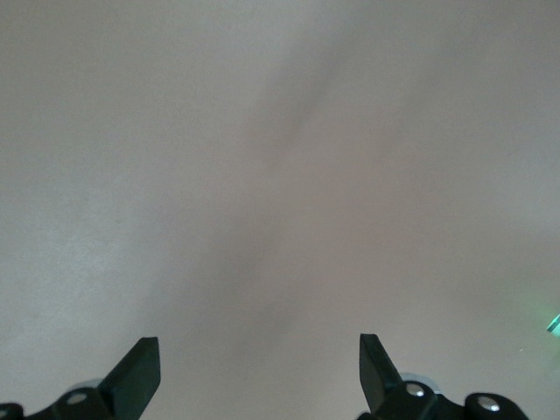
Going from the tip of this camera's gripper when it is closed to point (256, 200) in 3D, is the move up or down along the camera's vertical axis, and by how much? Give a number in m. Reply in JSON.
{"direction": "up", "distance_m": 0.075}

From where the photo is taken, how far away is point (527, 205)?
37.2 cm

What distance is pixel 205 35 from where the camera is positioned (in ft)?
0.892

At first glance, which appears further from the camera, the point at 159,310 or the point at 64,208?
the point at 159,310

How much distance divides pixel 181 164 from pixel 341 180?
150 millimetres

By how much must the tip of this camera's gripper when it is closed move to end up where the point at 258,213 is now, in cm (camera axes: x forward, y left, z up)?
(16.2, 1.3, 6.2)

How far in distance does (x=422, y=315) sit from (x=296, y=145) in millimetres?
252

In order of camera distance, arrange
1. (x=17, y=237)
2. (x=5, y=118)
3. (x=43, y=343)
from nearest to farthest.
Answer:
(x=5, y=118) → (x=17, y=237) → (x=43, y=343)

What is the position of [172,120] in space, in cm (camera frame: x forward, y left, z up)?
(28.8, 9.4, 8.0)

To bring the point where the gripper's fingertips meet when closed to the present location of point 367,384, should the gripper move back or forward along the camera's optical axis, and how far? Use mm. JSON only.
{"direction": "back", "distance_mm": 29}

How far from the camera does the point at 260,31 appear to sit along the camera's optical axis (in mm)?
277

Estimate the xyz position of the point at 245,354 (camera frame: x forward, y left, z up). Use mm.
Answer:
(375, 41, -156)

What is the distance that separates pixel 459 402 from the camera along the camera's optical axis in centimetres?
45.3

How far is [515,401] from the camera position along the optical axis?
47.1cm

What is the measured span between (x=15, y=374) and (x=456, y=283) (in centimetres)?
47.9

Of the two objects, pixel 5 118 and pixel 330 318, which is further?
pixel 330 318

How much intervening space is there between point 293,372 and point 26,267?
29.4cm

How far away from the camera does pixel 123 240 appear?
0.314 meters

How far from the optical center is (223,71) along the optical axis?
282 mm

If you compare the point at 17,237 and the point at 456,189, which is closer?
the point at 17,237

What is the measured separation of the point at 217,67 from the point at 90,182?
0.484 feet

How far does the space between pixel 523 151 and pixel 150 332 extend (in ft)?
1.415

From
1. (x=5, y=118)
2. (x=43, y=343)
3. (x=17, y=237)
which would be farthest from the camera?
(x=43, y=343)

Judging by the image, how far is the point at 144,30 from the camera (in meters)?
0.264

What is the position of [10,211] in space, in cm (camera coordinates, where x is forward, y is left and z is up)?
(29.0, 23.6, 0.2)

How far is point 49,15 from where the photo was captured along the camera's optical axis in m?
0.252

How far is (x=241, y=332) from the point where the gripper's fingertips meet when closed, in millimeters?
214
